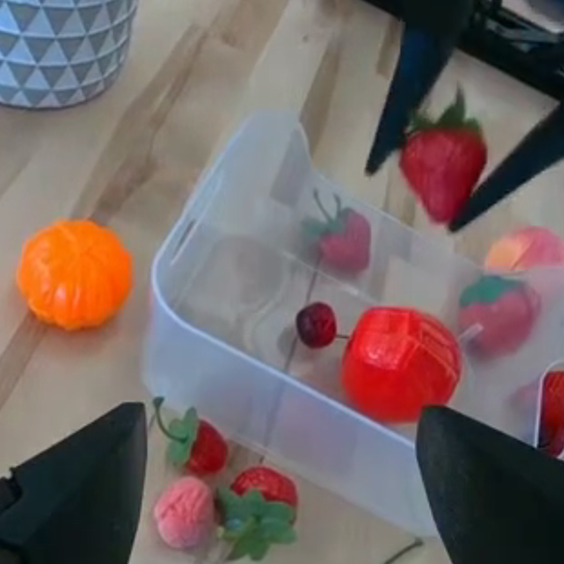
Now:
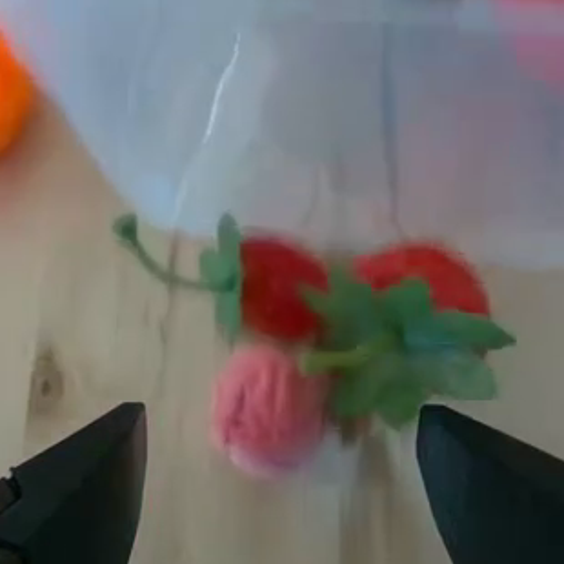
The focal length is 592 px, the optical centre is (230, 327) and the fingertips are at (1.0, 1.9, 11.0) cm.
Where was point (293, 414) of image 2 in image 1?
[200, 513]
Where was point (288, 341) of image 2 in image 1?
[208, 478]
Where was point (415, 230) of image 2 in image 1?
[275, 446]
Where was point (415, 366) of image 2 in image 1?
[261, 526]
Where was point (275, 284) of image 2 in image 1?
[205, 446]
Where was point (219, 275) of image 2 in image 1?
[179, 434]
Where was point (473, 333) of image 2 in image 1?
[287, 516]
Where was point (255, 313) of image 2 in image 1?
[194, 459]
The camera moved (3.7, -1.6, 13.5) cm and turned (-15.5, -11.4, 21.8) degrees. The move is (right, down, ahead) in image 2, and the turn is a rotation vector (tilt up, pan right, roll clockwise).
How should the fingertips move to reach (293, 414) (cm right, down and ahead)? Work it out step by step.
Match in image 1: (200, 513)
Lens distortion: small
Corrected for the turn = (200, 513) rotated by (15.5, 11.4, -21.8) degrees = (355, 328)
Disparity in y = 328 − 414 = -86 px
Pixels from centre = 328 − 327 = 1 px
Depth = (focal length × move down − pixels from centre × move ahead) ÷ disparity = (592 × (-1.6) − 1 × 13.5) ÷ (-86) = (-947.2 − 13.5) ÷ (-86) = -960.7 ÷ (-86) = 11.2 cm
Right of the camera = (x − centre x) × depth ÷ focal length = (293 − 230) × 11.2 ÷ 592 = 1.2 cm
Down from the camera = (y − centre y) × depth ÷ focal length = (414 − 327) × 11.2 ÷ 592 = 1.6 cm
From the fingertips = (right, down, depth) − fingertips = (1.2, 1.6, 11.2) − (1.0, 1.9, 11.0) = (0.2, -0.3, 0.2) cm
Between the fingers? yes
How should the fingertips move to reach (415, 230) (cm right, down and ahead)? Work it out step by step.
Match in image 1: (275, 446)
Lens distortion: small, but there's too little parallax to triangulate reliably
Depth by eye ≈ 14.6 cm
Right of the camera = (x − centre x) × depth ÷ focal length = (415 − 230) × 14.6 ÷ 592 = 4.6 cm
Down from the camera = (y − centre y) × depth ÷ focal length = (230 − 327) × 14.6 ÷ 592 = -2.4 cm
From the fingertips = (right, down, depth) − fingertips = (4.6, -2.4, 14.6) − (1.0, 1.9, 11.0) = (3.6, -4.3, 3.6) cm
Between the fingers? no
